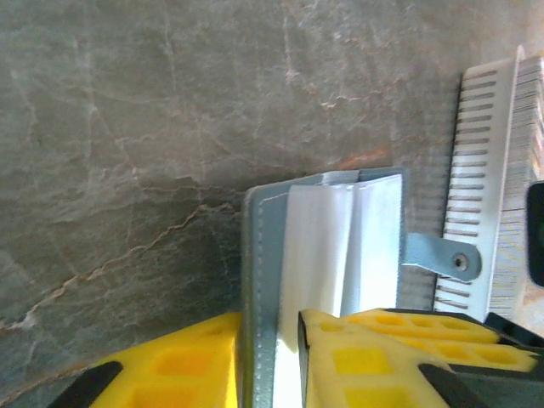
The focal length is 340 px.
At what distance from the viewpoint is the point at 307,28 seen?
130 millimetres

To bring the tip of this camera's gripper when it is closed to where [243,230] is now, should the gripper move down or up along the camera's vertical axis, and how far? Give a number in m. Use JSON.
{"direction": "up", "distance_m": 0.028}

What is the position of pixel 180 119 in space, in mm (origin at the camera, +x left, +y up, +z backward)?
(24, 24, -92)

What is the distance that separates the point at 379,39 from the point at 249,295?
0.155 m

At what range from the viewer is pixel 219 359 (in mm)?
67

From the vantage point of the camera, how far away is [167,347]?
7.1 cm

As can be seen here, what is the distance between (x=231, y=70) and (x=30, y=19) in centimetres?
5.3

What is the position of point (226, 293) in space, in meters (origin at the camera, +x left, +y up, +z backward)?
(0.014, -0.029, -0.110)

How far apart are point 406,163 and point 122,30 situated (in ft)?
0.612

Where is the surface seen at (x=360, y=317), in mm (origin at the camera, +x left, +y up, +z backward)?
(-33, -40, -118)

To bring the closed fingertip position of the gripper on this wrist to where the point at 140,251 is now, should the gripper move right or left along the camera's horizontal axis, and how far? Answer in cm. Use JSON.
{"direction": "left", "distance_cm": 3.4}

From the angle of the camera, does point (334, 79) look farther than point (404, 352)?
Yes

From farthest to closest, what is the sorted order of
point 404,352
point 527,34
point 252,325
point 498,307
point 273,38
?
point 527,34, point 498,307, point 273,38, point 252,325, point 404,352

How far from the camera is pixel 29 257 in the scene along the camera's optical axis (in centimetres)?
6.8

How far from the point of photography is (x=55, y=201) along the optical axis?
2.80 inches

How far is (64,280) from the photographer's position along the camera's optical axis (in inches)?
2.90

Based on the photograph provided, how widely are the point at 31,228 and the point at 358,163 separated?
14.0cm

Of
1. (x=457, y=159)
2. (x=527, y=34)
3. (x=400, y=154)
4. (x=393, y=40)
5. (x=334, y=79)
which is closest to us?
(x=334, y=79)

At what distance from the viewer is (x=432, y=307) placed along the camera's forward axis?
0.285m

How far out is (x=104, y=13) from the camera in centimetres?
7.5

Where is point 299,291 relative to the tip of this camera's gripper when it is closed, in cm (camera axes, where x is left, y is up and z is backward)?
(-0.8, 0.8, -0.8)

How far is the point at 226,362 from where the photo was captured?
0.068 m

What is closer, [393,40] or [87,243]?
[87,243]

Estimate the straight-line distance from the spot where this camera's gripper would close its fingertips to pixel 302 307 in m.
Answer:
0.013

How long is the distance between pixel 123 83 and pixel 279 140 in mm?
58

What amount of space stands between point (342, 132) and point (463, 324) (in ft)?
0.303

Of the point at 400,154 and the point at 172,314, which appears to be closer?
the point at 172,314
